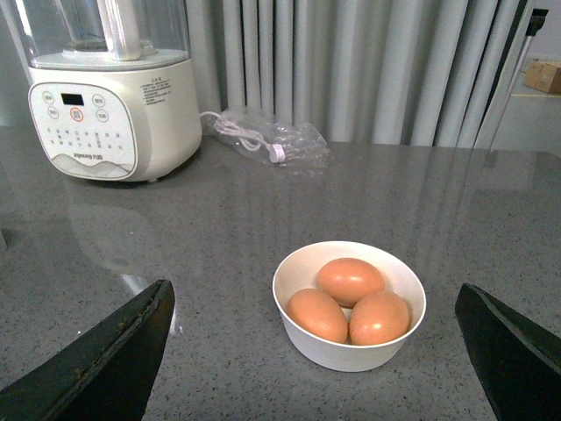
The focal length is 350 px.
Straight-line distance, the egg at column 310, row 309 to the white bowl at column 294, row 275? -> 0.048 m.
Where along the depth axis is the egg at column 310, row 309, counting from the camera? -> 0.257 m.
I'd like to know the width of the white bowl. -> 0.113 m.
